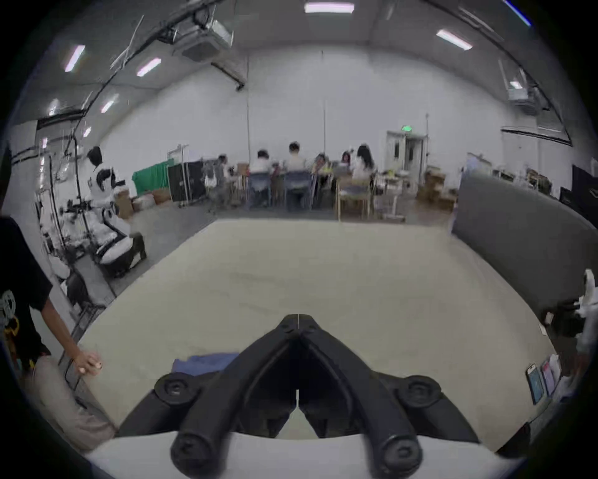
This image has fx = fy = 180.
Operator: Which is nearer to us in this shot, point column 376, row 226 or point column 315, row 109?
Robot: point column 376, row 226
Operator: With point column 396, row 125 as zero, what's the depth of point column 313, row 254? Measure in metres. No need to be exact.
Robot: -3.7
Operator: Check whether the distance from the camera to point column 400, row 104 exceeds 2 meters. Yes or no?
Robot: Yes.
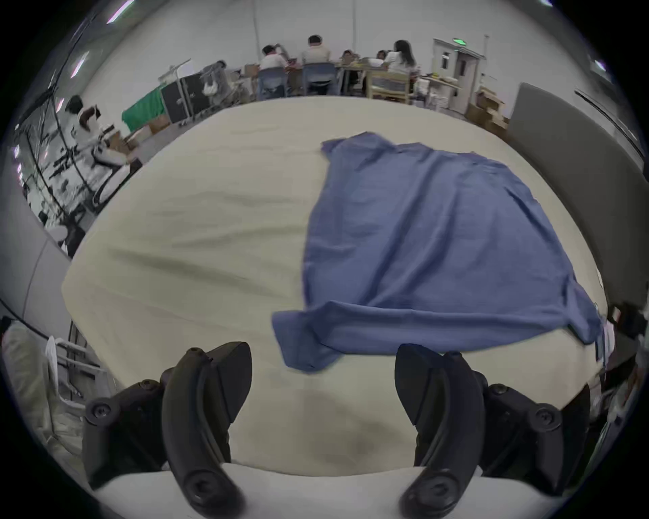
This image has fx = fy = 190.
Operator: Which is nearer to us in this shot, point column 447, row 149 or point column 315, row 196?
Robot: point column 315, row 196
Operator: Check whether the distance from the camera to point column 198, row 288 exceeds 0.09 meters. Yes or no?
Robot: Yes.
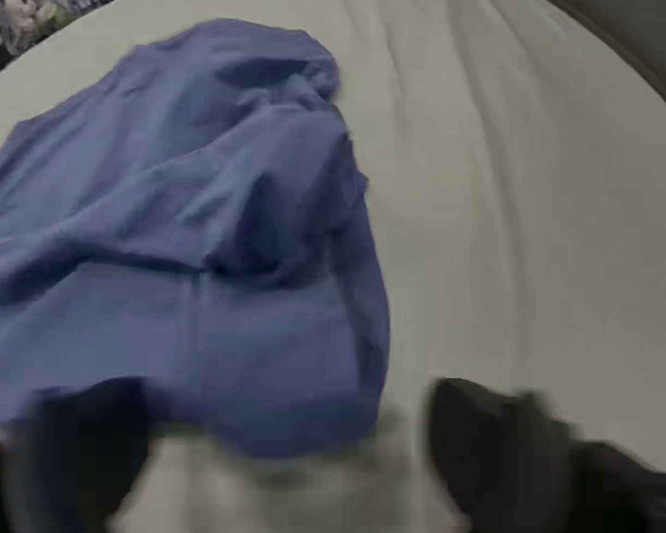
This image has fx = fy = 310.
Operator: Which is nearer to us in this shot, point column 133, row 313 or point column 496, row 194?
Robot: point column 133, row 313
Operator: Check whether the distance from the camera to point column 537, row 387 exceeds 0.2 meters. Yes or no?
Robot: No.
